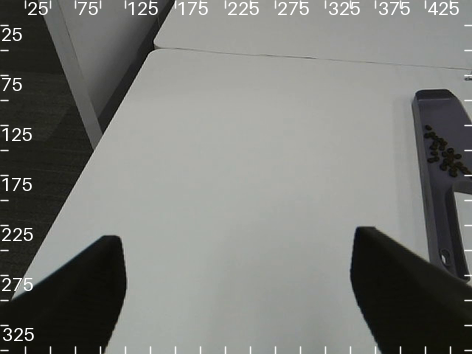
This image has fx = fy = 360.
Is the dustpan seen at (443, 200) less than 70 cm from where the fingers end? Yep.
